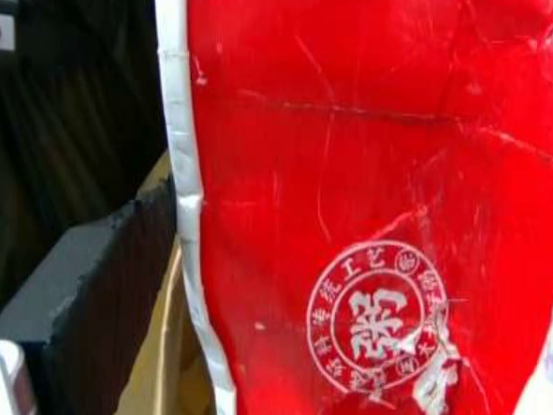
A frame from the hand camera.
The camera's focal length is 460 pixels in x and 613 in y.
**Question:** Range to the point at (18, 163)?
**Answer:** 8.2 inches.

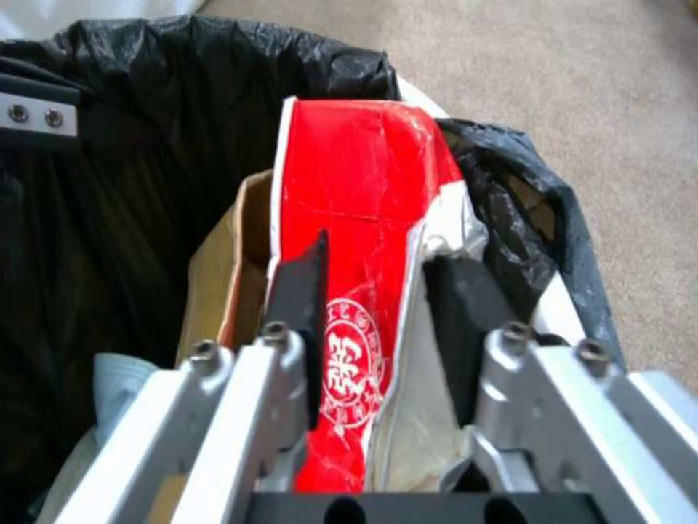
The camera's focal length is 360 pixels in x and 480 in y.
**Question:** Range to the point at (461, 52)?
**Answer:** 34.9 inches.

